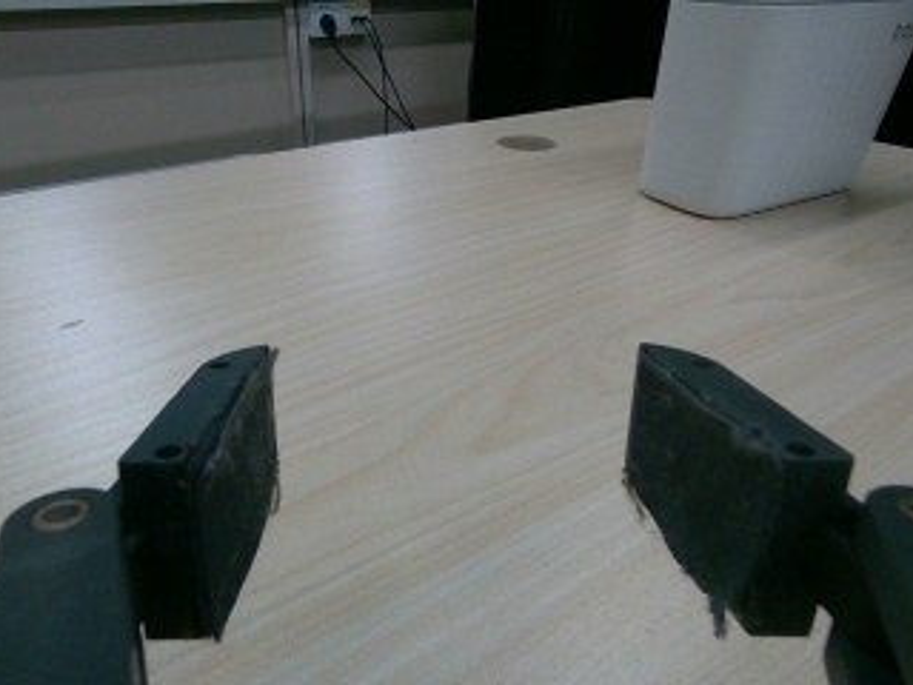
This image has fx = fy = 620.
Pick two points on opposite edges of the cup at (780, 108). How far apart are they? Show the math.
Actual size: about 14.3 cm
Opposite edges: (651, 108), (885, 108)
Apparent size = 885 - 651 = 234 px
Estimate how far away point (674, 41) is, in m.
0.333
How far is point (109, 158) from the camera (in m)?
1.426
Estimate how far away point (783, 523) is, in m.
0.067
